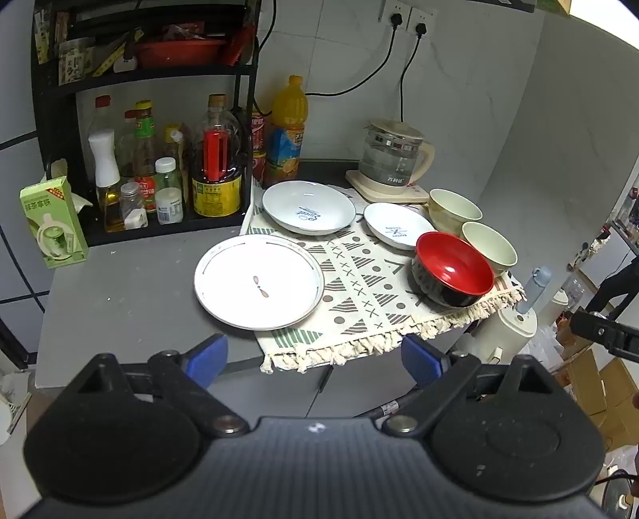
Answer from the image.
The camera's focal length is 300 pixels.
The spot at x=404, y=280 sits 0.54 metres from the camera.
In this photo, of the spot at x=358, y=76 and the spot at x=166, y=317, the one closer to the camera is the spot at x=166, y=317.
From the lens, the spot at x=489, y=129 is about 0.96 metres away.
